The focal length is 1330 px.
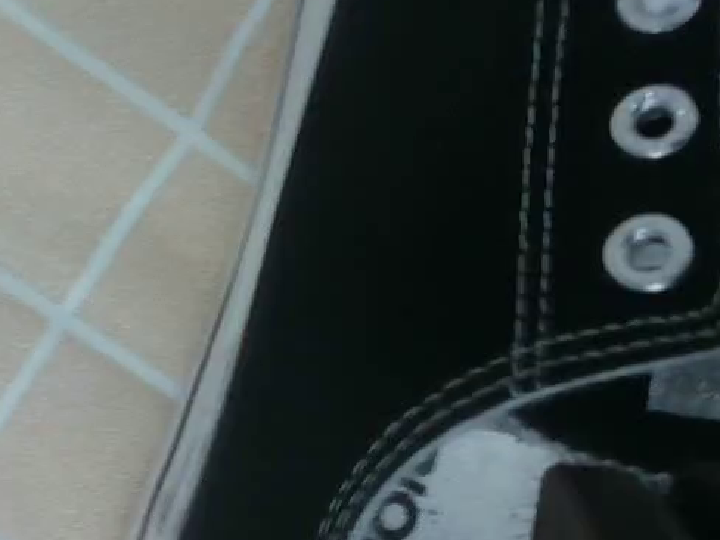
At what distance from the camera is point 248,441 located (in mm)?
197

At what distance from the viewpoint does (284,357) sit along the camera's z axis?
0.645ft

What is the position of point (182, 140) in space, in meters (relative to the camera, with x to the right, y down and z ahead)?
(-0.031, -0.022, 0.229)

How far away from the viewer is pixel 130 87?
225mm

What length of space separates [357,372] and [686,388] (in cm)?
4.1

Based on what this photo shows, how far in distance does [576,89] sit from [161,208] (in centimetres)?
7.8

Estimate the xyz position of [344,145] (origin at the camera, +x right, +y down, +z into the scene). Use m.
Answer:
(-0.002, -0.019, 0.202)

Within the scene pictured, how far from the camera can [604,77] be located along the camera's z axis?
0.18 metres

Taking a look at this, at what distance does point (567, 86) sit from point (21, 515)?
0.12m

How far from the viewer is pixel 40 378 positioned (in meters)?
0.22

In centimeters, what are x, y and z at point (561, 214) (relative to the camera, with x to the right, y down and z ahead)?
(2.5, -0.7, 17.8)

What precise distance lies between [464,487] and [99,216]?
0.08 m

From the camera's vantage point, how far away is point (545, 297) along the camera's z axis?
0.572 ft

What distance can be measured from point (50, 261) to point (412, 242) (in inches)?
2.72

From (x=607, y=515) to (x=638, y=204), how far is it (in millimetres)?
72

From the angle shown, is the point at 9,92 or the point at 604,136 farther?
the point at 9,92

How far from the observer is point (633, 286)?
0.560 feet

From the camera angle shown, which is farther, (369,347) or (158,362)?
(158,362)

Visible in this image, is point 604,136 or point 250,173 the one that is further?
point 250,173

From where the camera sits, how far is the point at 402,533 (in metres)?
0.23

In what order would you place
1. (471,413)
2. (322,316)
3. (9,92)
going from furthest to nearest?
(9,92), (322,316), (471,413)

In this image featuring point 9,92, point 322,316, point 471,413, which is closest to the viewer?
point 471,413

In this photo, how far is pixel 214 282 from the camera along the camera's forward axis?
234 millimetres
